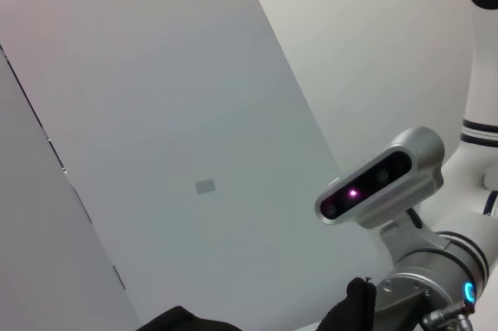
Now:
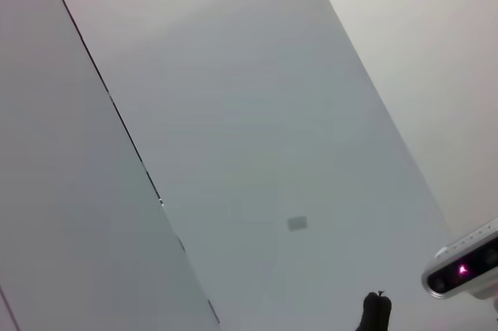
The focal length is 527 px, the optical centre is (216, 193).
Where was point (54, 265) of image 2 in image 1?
out of view
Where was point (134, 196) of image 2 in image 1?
[30, 157]
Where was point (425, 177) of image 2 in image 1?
[328, 140]
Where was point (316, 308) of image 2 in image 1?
[223, 270]
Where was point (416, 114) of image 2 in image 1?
[320, 78]
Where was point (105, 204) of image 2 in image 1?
out of view
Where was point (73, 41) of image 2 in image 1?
out of view
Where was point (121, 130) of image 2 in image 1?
[15, 85]
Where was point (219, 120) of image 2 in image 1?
[123, 78]
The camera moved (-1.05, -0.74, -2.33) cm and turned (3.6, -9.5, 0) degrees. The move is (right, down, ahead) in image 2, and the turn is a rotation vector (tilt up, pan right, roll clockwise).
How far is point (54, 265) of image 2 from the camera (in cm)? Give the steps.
In image 1: out of view, so can't triangulate
Depth by eye: about 64.8 cm
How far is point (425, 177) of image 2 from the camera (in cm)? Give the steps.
In image 1: (328, 140)
Lens distortion: small
Without the rotation = (328, 140) rotated by (-3.6, 9.5, 0) degrees = (423, 172)
Disparity in y = 172 - 177 = -5 px, too small to triangulate
Depth by eye: about 84.0 cm
